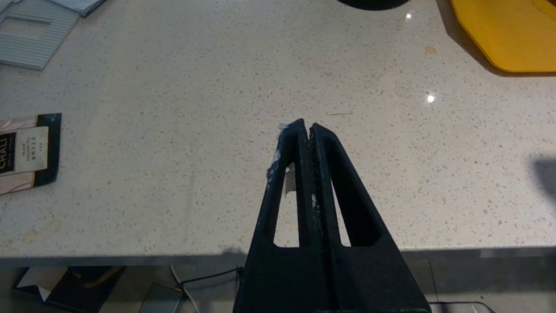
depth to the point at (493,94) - 16.6 in
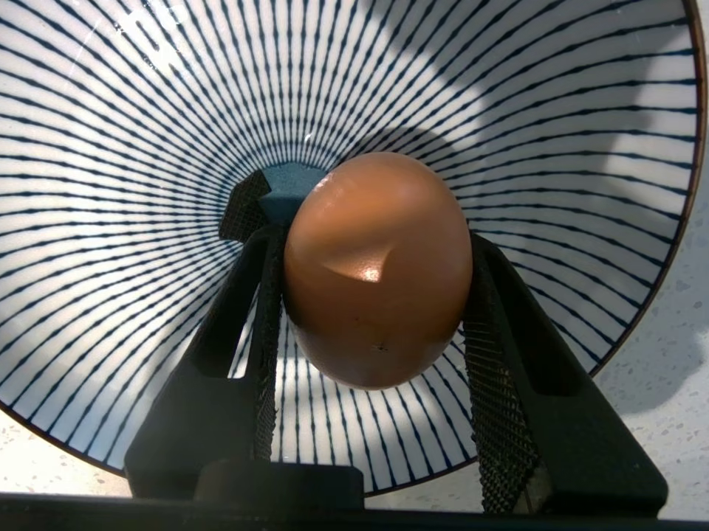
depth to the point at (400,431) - 6.3 in
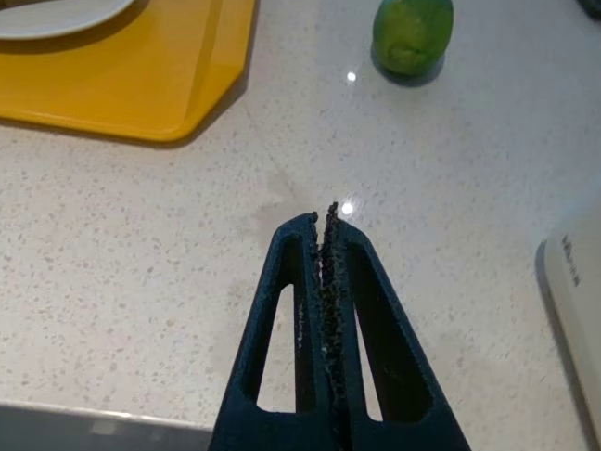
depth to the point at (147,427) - 12.4 in
